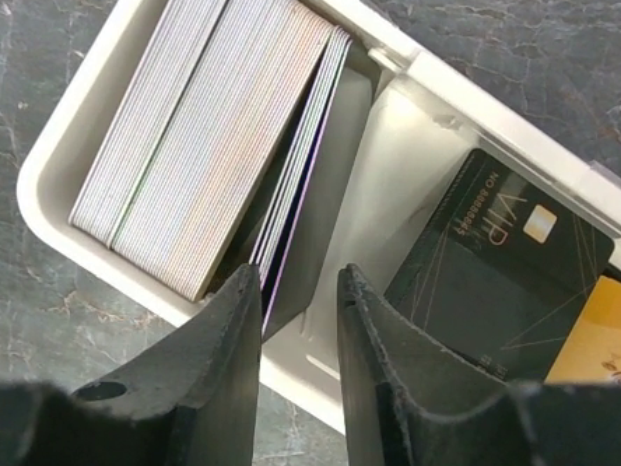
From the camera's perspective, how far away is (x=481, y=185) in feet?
0.66

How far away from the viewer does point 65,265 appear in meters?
0.23

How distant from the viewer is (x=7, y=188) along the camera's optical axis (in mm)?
222

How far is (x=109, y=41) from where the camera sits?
15.2cm

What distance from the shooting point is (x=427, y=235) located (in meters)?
0.20

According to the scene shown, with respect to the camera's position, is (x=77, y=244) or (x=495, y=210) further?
(x=495, y=210)

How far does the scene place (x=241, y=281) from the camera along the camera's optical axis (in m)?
0.13

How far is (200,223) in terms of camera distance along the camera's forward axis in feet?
0.54

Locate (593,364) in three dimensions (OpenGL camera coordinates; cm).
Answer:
(9.8, -4.5, -21.1)

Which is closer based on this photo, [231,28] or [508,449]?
[508,449]

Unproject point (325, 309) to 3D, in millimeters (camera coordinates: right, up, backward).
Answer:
(5, -28, -224)

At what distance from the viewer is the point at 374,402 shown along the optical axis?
0.07 metres

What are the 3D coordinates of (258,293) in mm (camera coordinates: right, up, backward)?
(-11, -13, -129)

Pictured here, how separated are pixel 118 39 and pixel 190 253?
5.9cm

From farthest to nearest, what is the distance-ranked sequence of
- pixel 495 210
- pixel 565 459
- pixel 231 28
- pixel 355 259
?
pixel 355 259 > pixel 495 210 > pixel 231 28 > pixel 565 459

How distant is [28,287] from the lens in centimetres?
23.0

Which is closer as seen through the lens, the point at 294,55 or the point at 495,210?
the point at 294,55

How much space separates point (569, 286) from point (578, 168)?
65 millimetres

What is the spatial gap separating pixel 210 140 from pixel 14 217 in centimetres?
10.7

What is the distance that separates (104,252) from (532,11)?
159 millimetres

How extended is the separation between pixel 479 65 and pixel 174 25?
0.353 feet

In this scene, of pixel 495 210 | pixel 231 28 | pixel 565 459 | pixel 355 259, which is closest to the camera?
pixel 565 459

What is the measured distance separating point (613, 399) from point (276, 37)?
0.449 ft
